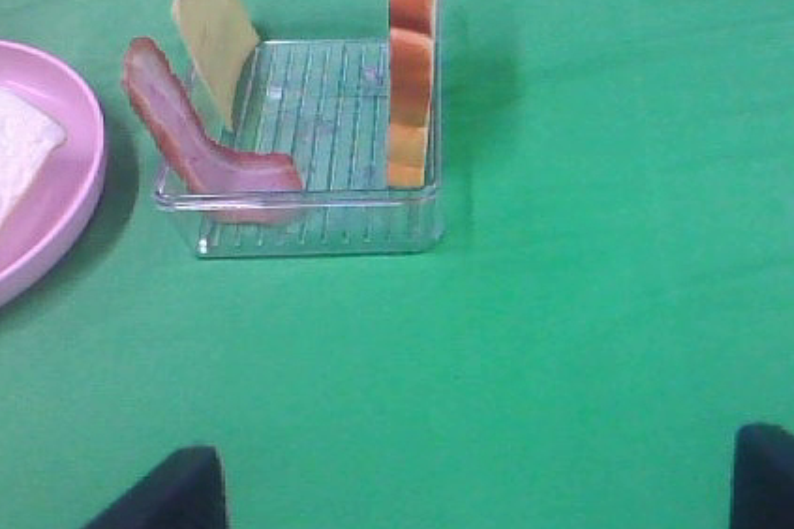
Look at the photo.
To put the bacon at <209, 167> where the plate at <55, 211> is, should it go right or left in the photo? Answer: left
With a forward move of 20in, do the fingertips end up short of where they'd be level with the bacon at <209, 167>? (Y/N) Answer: N
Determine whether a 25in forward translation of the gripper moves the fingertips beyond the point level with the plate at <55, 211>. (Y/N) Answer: Y
